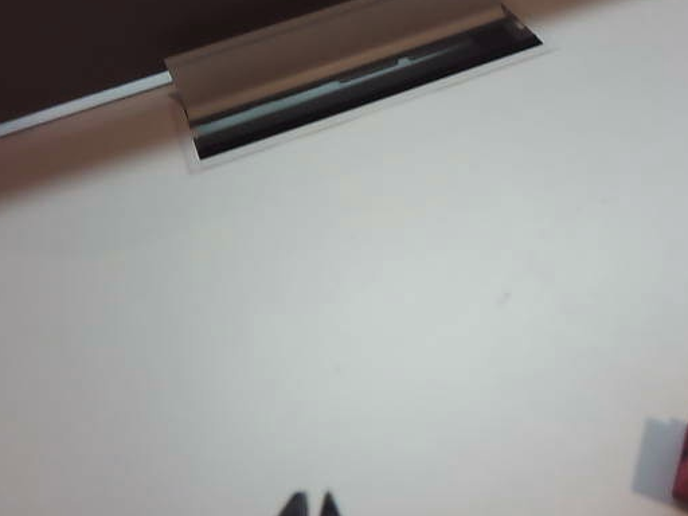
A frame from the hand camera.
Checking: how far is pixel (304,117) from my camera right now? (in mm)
631 millimetres.
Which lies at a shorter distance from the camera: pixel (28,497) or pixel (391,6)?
Pixel (28,497).
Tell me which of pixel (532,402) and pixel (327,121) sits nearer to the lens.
Pixel (532,402).
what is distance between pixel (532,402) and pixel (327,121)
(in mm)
351 millimetres.
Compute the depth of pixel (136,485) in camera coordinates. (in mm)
415 millimetres.
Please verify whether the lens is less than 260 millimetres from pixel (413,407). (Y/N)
N.
